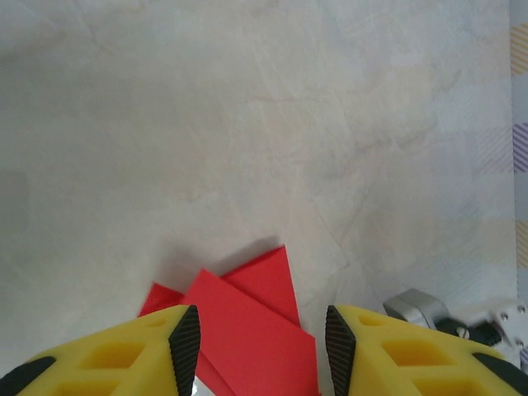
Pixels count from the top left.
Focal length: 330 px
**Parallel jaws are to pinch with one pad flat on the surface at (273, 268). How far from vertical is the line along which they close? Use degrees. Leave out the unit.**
5

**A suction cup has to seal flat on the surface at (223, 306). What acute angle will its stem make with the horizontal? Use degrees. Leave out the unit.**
89

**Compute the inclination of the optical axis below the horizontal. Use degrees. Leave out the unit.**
49

